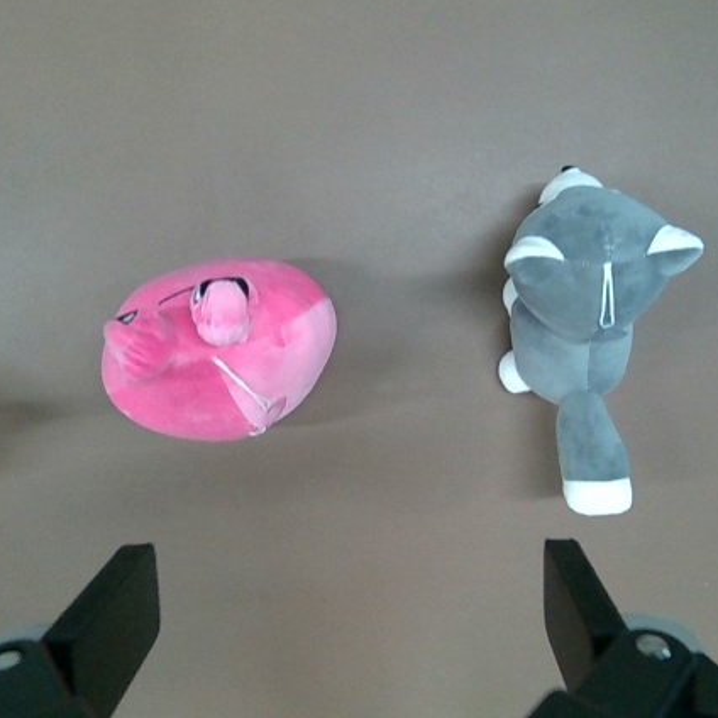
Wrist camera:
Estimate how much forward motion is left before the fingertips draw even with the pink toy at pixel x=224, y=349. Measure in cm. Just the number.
30.0
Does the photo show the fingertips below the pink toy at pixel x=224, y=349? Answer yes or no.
yes
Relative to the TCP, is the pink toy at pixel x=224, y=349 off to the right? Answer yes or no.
no
